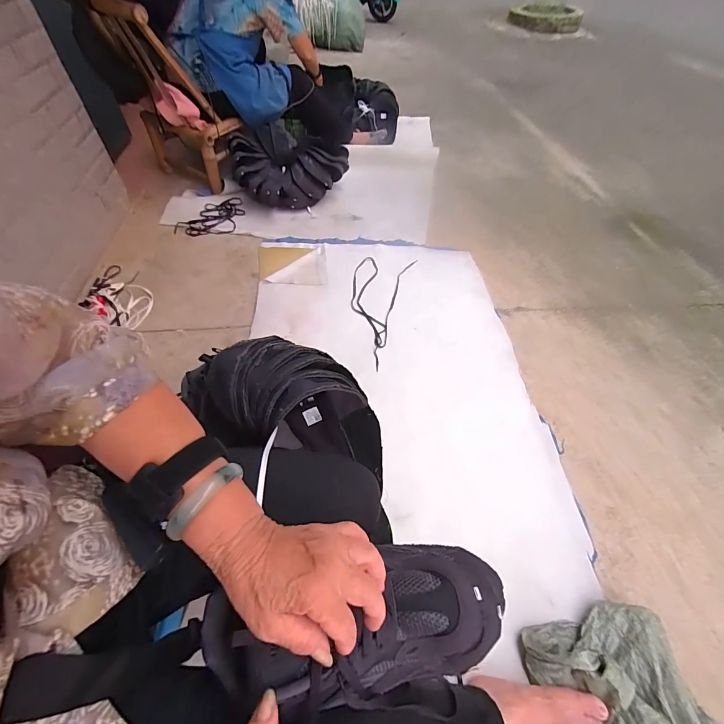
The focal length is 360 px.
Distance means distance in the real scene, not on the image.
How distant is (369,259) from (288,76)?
2.745 ft

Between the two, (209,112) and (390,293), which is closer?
(390,293)

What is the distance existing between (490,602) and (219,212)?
1.49 m

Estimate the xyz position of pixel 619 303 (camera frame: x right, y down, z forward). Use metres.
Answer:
(0.891, -0.201, 1.255)

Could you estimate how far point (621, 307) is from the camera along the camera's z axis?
1.25 metres

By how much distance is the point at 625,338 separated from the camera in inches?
45.40

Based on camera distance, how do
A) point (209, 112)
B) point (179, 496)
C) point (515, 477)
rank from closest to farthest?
1. point (179, 496)
2. point (515, 477)
3. point (209, 112)

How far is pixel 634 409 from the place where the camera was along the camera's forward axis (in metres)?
0.96

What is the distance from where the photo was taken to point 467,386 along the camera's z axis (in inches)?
37.29

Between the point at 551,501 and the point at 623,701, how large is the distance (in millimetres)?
329

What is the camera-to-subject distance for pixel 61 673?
0.22 m

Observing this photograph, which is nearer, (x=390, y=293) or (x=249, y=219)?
(x=390, y=293)

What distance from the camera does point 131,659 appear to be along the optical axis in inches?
10.66

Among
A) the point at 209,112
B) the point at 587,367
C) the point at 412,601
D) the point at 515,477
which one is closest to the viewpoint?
the point at 412,601

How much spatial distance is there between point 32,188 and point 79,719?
4.250ft

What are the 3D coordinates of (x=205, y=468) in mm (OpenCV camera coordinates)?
(-117, 80, 272)

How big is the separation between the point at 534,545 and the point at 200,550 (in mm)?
723

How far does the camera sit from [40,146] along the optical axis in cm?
100.7

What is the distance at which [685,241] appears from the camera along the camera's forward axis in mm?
1567

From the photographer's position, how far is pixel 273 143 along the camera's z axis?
4.424 ft

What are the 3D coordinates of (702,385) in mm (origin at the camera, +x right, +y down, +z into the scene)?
(992, 70, 1055)

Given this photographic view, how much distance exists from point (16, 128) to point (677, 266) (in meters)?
2.21

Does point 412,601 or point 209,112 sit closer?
point 412,601
